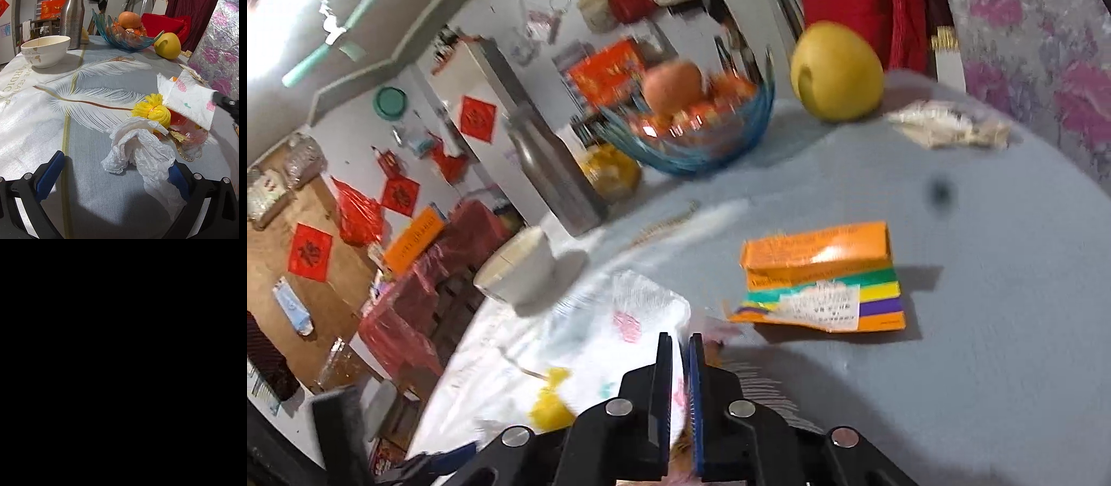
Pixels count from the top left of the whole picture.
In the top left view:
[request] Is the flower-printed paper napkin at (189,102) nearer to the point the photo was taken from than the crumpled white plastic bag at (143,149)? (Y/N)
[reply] N
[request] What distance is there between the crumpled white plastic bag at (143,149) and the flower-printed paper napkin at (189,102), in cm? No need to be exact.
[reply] Just about 11 centimetres.
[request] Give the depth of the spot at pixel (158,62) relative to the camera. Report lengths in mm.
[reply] Somewhere near 381 millimetres.
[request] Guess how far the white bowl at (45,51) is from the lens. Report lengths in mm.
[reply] Estimated at 159 millimetres.
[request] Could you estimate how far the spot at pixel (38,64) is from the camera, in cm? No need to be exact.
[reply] Estimated at 18 centimetres.
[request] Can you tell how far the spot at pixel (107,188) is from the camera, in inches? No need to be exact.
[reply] That's 4 inches.
